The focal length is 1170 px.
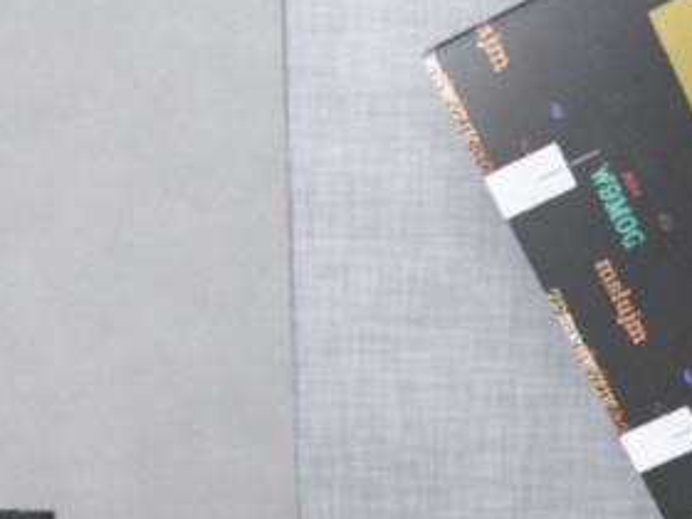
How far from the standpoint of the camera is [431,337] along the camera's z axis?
13.33 inches

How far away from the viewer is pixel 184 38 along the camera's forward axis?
1.03 m

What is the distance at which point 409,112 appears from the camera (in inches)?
12.48

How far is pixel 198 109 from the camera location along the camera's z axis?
1047 millimetres

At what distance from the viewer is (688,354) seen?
31.7cm

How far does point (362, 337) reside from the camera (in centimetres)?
34.1
